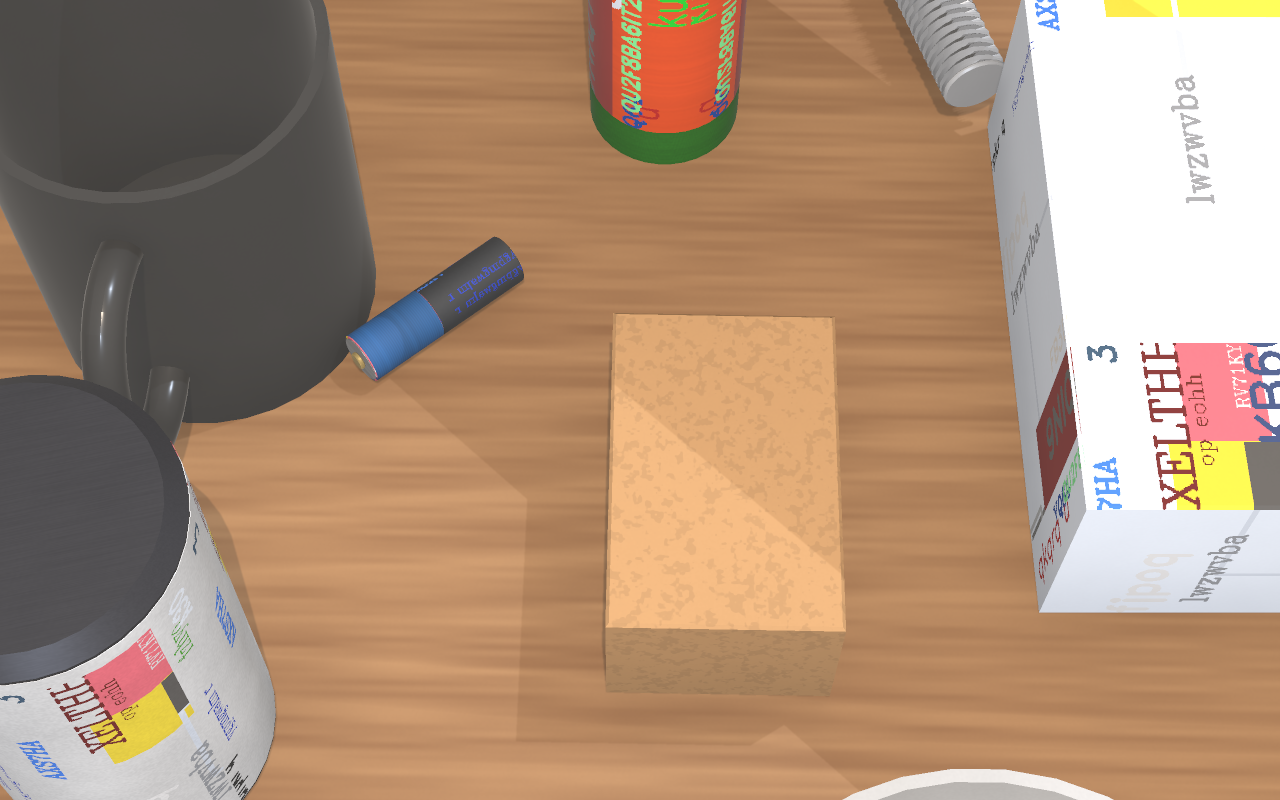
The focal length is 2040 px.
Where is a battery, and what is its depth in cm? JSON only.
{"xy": [434, 308], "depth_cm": 54.1}
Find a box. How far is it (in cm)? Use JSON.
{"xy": [724, 506], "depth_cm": 48.0}
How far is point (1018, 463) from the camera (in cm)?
53.5
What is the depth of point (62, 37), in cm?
51.1
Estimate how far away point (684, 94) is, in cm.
55.2
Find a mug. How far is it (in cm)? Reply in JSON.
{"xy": [206, 249], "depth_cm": 47.0}
